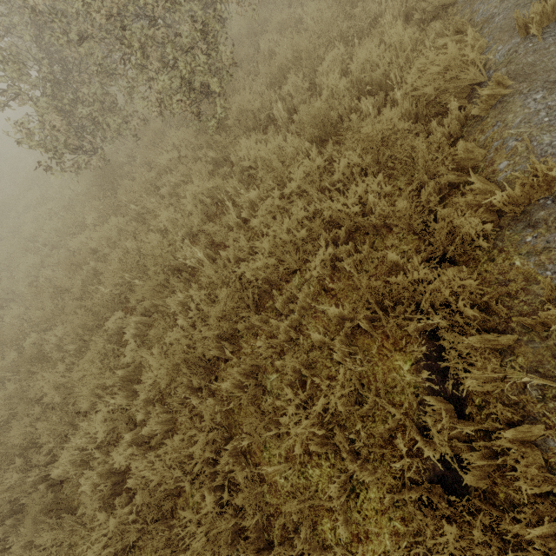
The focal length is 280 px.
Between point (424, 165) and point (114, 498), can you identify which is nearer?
point (424, 165)

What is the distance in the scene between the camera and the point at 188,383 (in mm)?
3506

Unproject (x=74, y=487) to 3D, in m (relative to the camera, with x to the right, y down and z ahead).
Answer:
(-2.73, 2.81, 3.73)

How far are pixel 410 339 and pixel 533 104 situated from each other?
7.99ft

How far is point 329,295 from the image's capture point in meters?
3.28

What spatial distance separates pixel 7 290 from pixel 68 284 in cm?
358

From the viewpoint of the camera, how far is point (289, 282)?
11.9 ft

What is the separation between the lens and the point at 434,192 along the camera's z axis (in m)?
3.05

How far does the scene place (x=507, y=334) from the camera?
2.23m

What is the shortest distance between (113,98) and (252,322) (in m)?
5.97

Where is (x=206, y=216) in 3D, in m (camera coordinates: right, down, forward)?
(-1.24, -1.06, 4.81)

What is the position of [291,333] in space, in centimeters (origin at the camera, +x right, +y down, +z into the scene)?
(14, 59, 299)

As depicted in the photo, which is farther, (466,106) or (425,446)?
(466,106)

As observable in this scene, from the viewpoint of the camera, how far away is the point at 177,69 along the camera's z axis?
192 inches

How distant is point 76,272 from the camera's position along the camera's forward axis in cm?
585

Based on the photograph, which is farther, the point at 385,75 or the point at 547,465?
the point at 385,75

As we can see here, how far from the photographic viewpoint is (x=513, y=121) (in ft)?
8.71

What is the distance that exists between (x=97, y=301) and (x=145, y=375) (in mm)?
1988

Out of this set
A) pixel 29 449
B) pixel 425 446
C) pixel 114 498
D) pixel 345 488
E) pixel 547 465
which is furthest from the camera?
pixel 29 449

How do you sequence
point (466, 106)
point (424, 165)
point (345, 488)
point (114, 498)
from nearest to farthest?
point (345, 488) < point (424, 165) < point (466, 106) < point (114, 498)

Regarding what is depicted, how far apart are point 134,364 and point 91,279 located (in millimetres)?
2648

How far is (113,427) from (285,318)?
291cm

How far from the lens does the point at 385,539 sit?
221 centimetres
